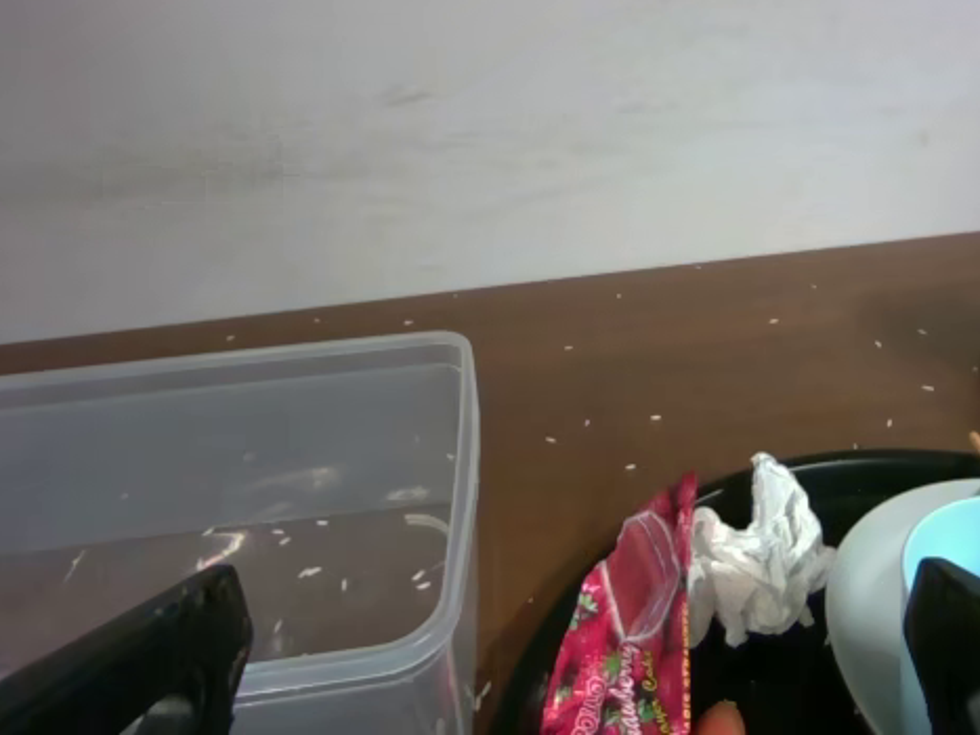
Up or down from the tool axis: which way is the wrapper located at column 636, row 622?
down
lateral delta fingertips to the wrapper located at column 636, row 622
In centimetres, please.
right by 2.2 centimetres
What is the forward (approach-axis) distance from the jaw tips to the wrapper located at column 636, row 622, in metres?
0.127 metres
